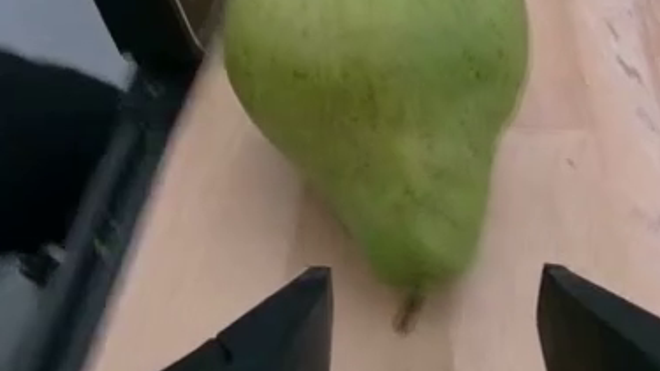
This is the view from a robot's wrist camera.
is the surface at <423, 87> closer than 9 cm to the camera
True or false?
false
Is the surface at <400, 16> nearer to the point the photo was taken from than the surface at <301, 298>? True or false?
false
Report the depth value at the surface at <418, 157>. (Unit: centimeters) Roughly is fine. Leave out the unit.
13
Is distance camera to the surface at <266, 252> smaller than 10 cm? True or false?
false
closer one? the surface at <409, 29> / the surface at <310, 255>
surface at <409, 29>
